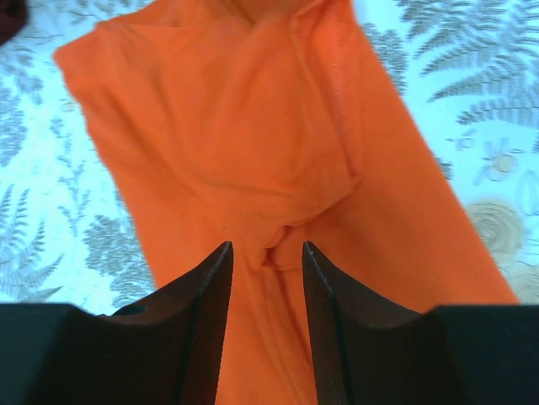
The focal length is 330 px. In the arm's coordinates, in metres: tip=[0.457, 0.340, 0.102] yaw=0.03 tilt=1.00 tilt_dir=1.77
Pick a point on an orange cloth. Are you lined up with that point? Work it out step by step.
Orange cloth: at (249, 121)
Where the gripper would land if it went straight down: (296, 247)
Error right in the picture ≈ -0.030 m
Error up in the picture ≈ 0.086 m
Picture right, in the arm's axes = (cos(yaw), sin(yaw)) = (cos(0.03), sin(0.03)) = (1.000, 0.030)
Picture up, in the arm's axes = (-sin(yaw), cos(yaw)) = (-0.030, 1.000)
Move = error right × picture right + error up × picture up = -0.030 × (1.000, 0.030) + 0.086 × (-0.030, 1.000) = (-0.033, 0.085) m
New position = tip + move = (0.457, 0.340) + (-0.033, 0.085) = (0.424, 0.425) m
Distance to move = √((-0.033)² + 0.085²) = 0.091 m
Lined up (within 0.02 m)? 0.091 ≥ 0.02, so no
